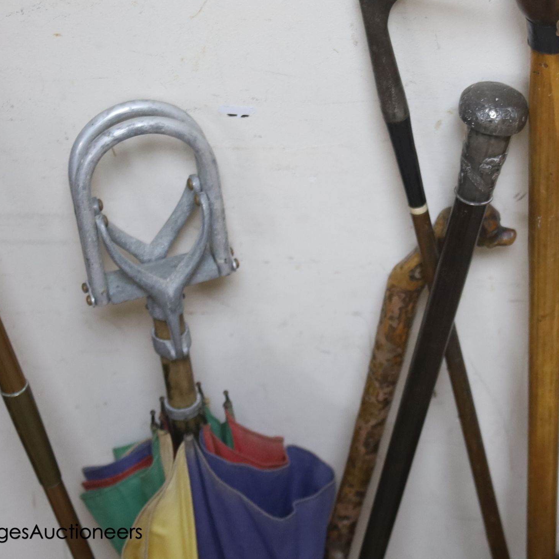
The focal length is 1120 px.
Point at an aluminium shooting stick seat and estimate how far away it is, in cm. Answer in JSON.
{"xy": [152, 255], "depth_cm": 68.7}
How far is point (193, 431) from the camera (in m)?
0.73
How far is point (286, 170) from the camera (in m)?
0.69
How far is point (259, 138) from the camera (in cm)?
67.3
